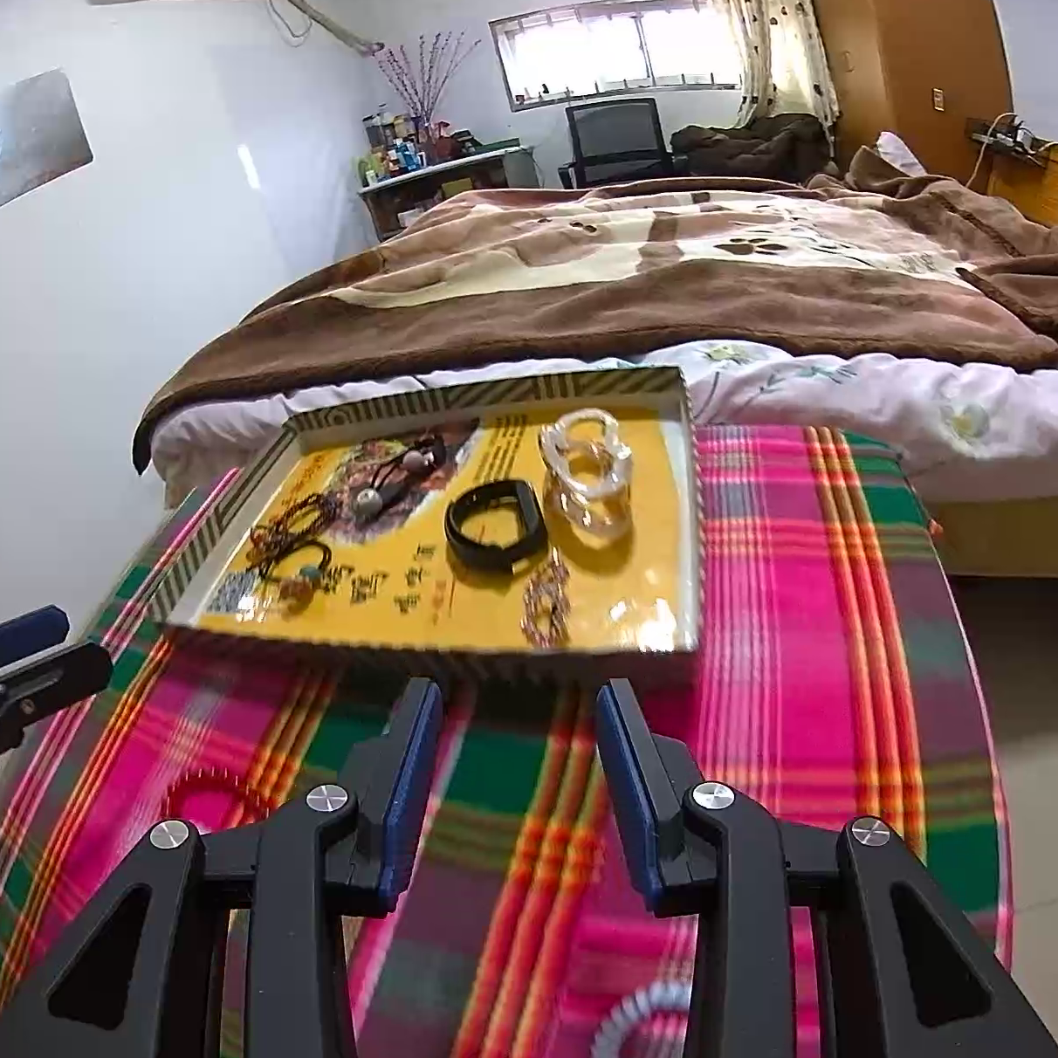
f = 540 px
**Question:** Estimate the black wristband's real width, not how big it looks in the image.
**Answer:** The black wristband: about 51 mm.

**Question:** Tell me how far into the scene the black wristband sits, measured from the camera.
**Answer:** About 277 mm.

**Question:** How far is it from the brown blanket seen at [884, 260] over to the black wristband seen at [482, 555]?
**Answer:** 974 mm or so.

